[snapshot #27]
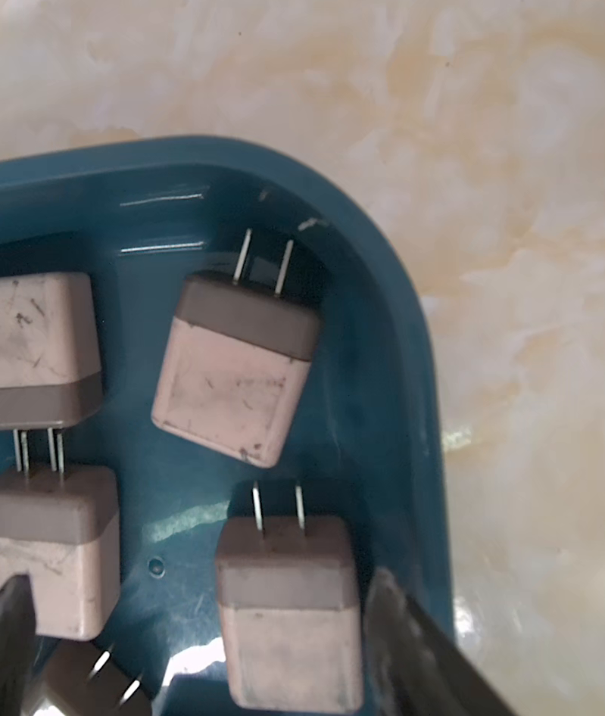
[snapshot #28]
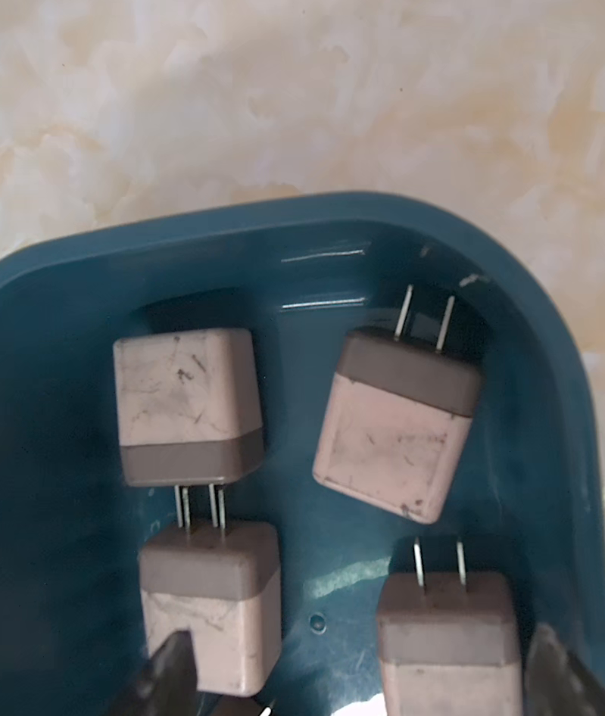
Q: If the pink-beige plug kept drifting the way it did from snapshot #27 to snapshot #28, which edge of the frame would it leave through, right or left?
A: Right.
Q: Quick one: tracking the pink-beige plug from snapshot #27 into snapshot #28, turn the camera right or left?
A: Right.
